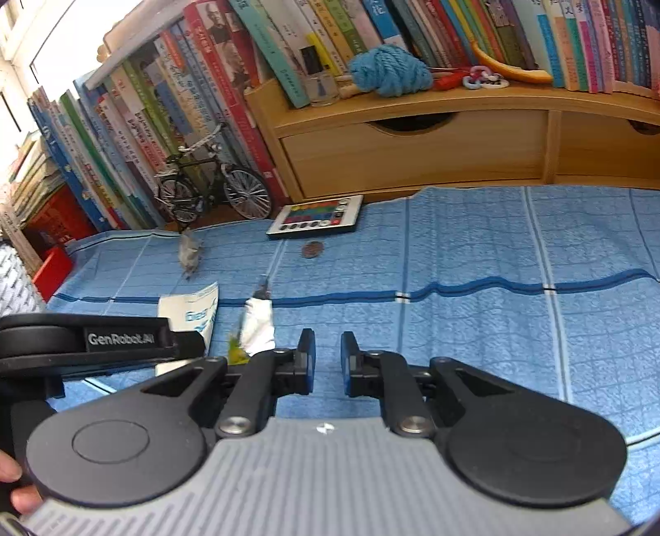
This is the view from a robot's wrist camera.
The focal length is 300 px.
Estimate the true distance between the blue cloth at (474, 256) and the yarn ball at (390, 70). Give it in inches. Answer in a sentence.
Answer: The estimated distance from the yarn ball at (390, 70) to the blue cloth at (474, 256) is 6 inches.
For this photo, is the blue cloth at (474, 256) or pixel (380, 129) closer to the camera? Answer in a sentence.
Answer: When the blue cloth at (474, 256) and pixel (380, 129) are compared by distance to the camera, the closer is the blue cloth at (474, 256).
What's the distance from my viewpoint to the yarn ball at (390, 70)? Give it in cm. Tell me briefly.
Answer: The depth of the yarn ball at (390, 70) is 20 centimetres.
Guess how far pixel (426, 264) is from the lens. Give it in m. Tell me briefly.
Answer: Pixel (426, 264) sits 0.21 metres from the camera.
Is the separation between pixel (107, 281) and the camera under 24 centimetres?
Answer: no
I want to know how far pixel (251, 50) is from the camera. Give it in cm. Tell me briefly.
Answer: The camera is separated from pixel (251, 50) by 24 centimetres.
